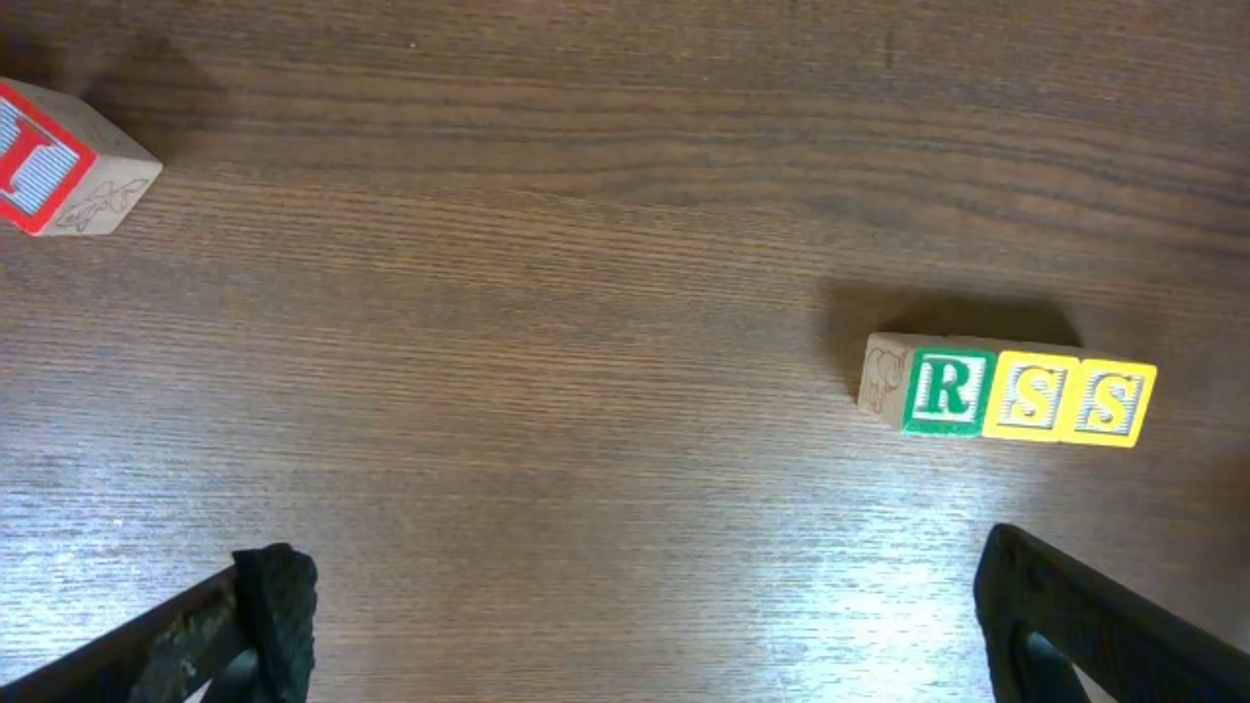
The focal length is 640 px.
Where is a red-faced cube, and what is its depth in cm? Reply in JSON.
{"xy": [81, 172], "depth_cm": 16.8}
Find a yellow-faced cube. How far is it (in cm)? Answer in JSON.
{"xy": [1036, 391], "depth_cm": 21.3}
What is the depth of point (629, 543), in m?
0.24
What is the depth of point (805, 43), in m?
0.21
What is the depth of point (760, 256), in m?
0.23
